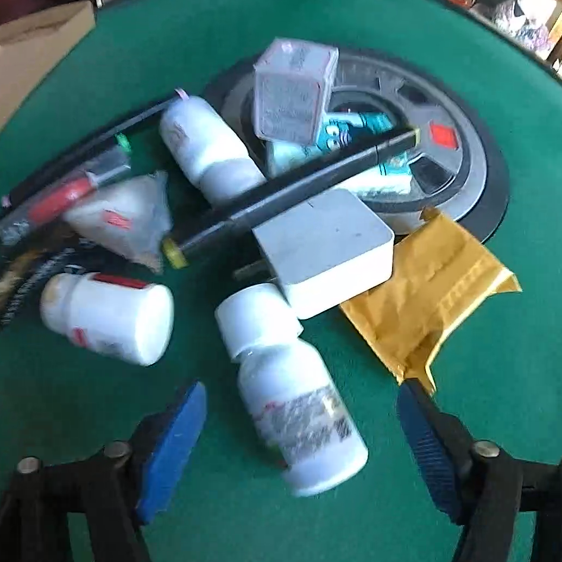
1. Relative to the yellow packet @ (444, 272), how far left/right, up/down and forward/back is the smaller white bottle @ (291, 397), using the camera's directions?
left 6.8 centimetres, down 4.6 centimetres and back 2.8 centimetres
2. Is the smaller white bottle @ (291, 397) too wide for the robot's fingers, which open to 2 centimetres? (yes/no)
yes
